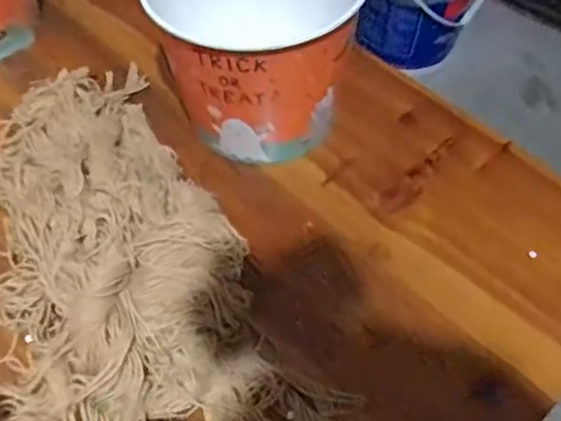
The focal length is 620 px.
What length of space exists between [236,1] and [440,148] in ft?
0.654

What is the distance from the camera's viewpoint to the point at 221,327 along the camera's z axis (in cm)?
38.4

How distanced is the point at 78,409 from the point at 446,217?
0.289 meters

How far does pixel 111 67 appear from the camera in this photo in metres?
0.576

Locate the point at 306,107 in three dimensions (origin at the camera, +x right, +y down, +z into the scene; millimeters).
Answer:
(19, -77, 461)

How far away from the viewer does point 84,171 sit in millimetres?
444

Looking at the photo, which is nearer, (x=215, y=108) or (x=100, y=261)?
(x=100, y=261)

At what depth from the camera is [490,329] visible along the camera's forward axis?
0.420 metres

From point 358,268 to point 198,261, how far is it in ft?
0.409

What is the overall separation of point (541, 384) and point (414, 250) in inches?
4.68

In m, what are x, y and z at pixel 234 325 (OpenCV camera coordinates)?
(-0.029, 0.071, 0.386)

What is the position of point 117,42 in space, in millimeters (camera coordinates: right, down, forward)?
(-158, -163, 598)

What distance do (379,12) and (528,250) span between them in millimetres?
1044

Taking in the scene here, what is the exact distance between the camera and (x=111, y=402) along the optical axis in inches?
14.06

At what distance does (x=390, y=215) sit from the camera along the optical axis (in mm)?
477

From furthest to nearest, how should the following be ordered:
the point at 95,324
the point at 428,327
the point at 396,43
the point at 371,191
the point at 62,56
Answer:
the point at 396,43 > the point at 62,56 > the point at 371,191 > the point at 428,327 > the point at 95,324

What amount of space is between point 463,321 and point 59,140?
13.04 inches

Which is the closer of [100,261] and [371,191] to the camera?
[100,261]

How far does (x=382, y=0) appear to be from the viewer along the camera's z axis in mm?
1358

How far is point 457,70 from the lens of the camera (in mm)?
1636

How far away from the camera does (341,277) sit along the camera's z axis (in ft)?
1.476

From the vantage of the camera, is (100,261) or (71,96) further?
(71,96)

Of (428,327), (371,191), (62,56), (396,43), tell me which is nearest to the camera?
(428,327)
